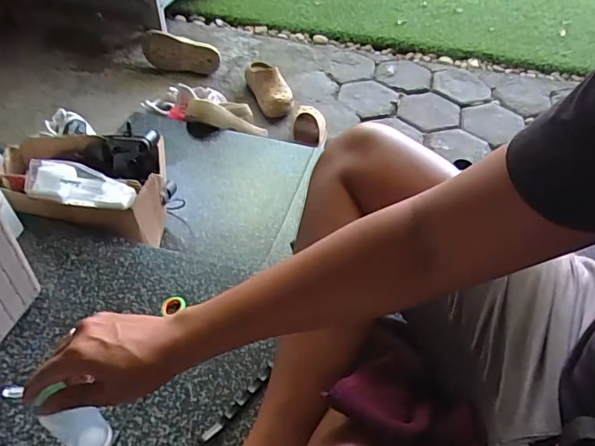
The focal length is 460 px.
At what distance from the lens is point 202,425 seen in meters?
0.558

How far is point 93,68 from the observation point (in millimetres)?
1592

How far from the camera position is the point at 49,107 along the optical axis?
1373 mm

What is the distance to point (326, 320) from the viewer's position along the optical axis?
0.424 meters

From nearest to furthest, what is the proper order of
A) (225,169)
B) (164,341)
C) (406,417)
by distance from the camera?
(164,341)
(406,417)
(225,169)

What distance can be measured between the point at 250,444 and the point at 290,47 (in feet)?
4.986

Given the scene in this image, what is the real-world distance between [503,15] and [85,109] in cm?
155.8

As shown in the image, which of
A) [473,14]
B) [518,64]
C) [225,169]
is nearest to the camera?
[225,169]

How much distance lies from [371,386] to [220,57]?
4.644 ft

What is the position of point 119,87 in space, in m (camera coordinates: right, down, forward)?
(-0.575, -0.437, 1.493)

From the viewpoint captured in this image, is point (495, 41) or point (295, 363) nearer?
point (295, 363)

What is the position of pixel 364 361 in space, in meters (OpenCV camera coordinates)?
(0.073, 0.151, 0.508)

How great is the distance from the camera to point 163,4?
1.760 metres

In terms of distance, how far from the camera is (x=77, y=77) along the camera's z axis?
4.948ft

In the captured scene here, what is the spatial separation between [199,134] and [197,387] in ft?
2.435

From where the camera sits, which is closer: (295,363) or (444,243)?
(444,243)

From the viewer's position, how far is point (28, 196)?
744mm

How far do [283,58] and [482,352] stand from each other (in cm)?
137.0

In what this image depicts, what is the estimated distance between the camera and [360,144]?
1.838 feet

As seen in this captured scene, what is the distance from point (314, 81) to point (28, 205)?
102.9cm

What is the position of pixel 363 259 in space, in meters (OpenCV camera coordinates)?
(0.056, 0.031, 0.392)

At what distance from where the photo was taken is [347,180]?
1.816 ft

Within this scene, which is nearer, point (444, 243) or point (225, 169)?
point (444, 243)
